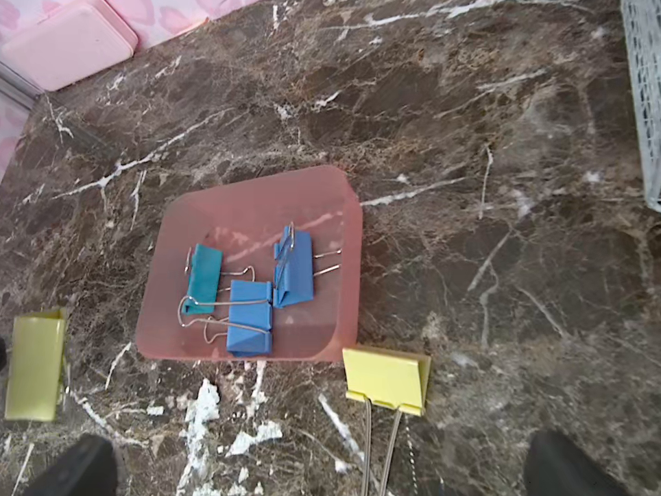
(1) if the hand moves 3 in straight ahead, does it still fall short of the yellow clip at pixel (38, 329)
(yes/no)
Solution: yes
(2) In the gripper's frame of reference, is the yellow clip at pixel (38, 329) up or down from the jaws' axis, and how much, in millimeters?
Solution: down by 82
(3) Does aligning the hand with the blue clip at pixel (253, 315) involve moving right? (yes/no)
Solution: no
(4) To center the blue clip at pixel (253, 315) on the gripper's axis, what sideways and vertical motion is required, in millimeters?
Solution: left by 48, then down by 142
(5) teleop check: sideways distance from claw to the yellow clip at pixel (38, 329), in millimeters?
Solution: left by 150
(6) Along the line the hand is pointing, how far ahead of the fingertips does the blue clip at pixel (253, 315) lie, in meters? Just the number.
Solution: 0.21
